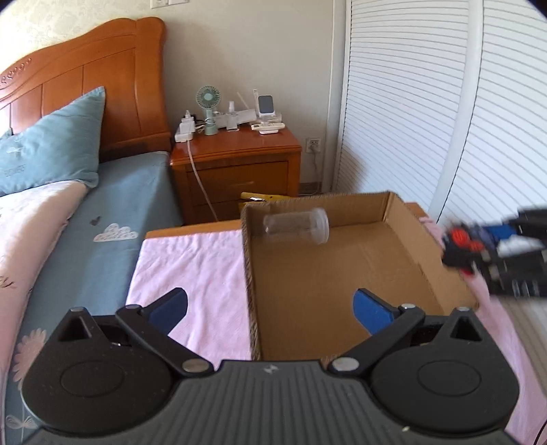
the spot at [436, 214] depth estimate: 25 inches
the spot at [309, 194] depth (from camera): 60 inches
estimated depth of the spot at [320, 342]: 10 inches
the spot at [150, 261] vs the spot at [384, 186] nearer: The spot at [150, 261]
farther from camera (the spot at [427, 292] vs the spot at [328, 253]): The spot at [328, 253]
